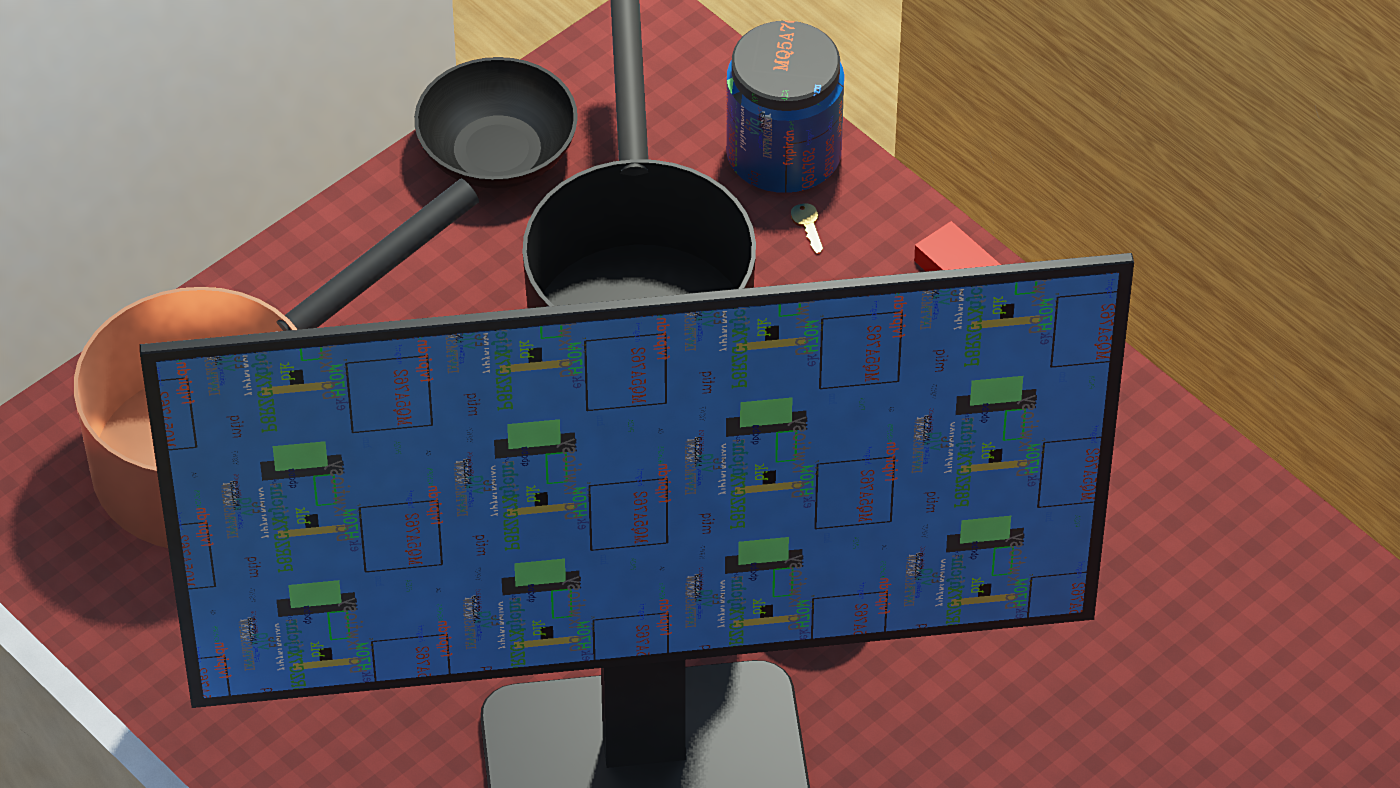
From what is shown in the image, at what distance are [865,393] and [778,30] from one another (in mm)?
665

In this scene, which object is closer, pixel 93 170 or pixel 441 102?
pixel 441 102

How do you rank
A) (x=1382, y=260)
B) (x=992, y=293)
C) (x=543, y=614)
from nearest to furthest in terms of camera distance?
(x=992, y=293)
(x=543, y=614)
(x=1382, y=260)

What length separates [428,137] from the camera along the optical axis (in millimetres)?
3628

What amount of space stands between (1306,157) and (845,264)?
42.1 cm

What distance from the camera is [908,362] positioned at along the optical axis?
9.696 feet

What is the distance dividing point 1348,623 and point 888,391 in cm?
54.9

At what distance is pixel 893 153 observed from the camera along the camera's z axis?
4470mm

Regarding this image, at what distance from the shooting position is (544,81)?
11.980ft

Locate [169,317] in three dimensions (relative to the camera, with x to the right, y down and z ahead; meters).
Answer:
(-0.385, -0.056, 3.457)

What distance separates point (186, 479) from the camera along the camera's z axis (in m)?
2.96

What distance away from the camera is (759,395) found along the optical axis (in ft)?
9.72

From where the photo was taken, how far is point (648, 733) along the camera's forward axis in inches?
128.27

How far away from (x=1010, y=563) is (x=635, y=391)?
0.33 m

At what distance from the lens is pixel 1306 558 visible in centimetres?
340.9

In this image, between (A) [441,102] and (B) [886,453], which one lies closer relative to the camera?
(B) [886,453]

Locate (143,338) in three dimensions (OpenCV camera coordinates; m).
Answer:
(-0.404, -0.040, 3.461)
